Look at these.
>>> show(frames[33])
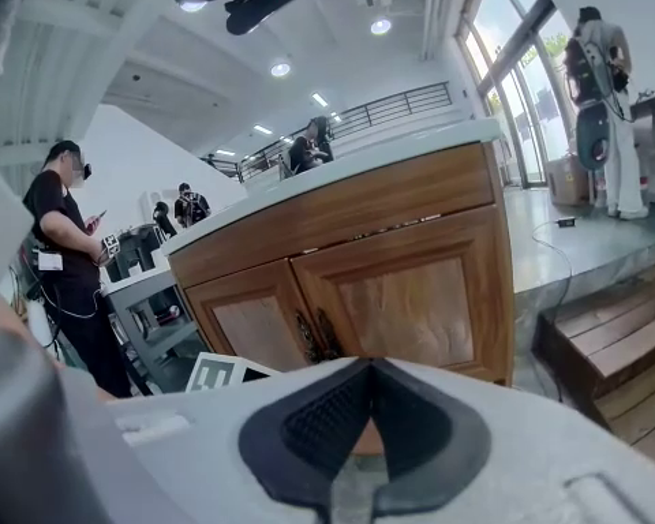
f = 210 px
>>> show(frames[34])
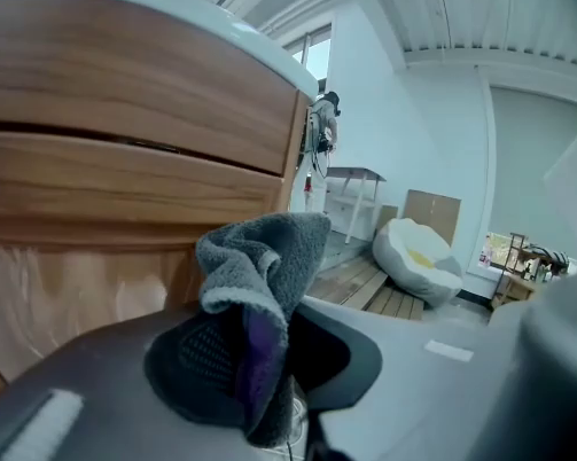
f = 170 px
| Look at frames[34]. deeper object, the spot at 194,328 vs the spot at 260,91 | the spot at 260,91 |
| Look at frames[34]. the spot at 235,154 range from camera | 0.1 m |
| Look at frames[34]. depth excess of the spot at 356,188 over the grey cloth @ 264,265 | 2.1 m |
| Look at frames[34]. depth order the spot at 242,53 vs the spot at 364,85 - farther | the spot at 364,85 |
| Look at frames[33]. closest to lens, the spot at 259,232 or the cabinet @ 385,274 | the cabinet @ 385,274 |
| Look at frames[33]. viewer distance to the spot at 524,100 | 2.0 m |
